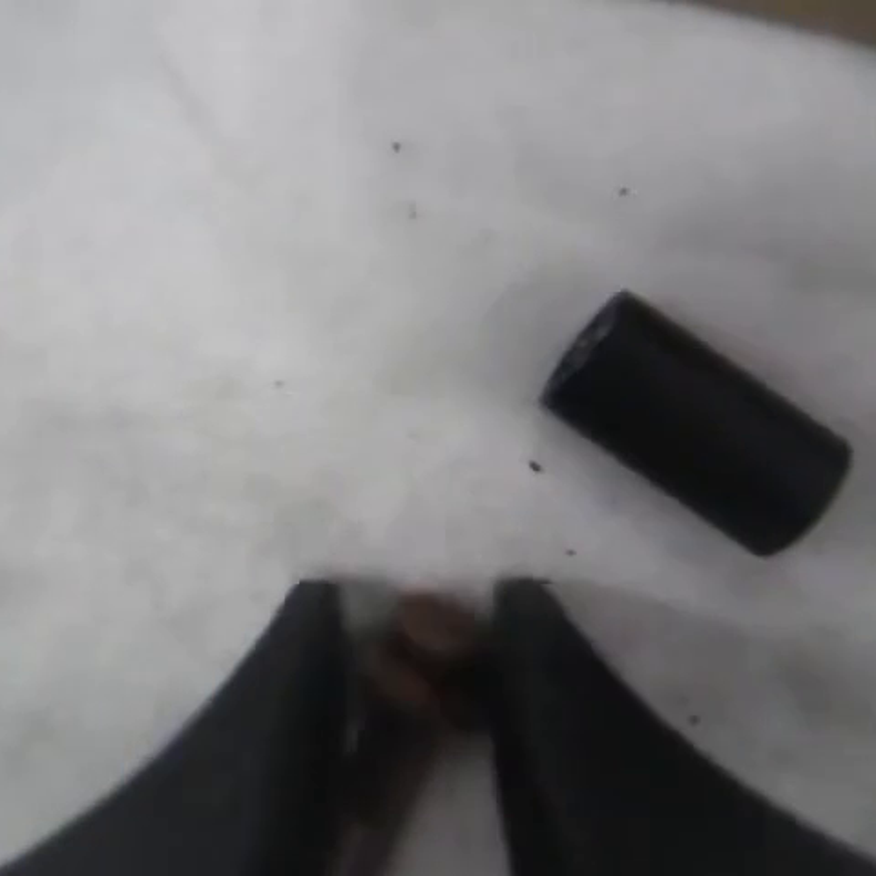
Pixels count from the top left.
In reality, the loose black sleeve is 1.8 centimeters wide.
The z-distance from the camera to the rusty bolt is 11.3 centimeters.
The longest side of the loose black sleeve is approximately 3.6 centimeters.
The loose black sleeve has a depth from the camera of 10.6 centimeters.
